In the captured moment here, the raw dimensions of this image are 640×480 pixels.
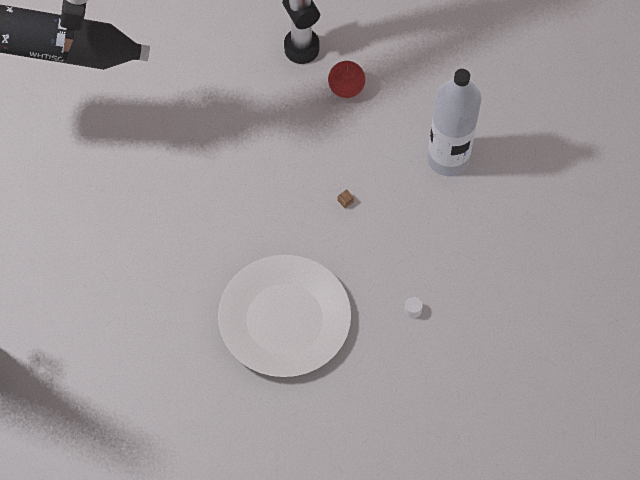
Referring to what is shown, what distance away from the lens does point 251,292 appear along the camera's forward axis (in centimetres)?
278.5

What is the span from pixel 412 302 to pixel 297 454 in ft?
1.228

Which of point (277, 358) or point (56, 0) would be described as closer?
point (277, 358)

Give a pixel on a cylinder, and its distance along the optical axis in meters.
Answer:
[413,307], 2.750 meters

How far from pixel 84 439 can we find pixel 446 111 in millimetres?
927

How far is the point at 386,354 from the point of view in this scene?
273.5 cm

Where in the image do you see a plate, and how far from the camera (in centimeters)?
(284,315), 276.7 centimeters

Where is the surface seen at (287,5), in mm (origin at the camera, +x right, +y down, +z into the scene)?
(-67, -482, 2903)

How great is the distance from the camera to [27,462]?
2635 mm

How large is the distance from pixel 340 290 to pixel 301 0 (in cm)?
59.3

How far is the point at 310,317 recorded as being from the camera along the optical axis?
2765mm

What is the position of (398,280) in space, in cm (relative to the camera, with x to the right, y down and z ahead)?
(15.6, 8.1, 280.6)

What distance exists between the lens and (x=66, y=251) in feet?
9.290

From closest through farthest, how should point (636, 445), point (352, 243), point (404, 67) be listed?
point (636, 445) → point (352, 243) → point (404, 67)

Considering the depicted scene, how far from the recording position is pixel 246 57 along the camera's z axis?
3.042 metres

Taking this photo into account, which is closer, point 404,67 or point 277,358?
point 277,358

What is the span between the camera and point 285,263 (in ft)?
9.190

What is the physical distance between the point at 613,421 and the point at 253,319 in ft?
2.353

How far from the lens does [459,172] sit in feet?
9.544
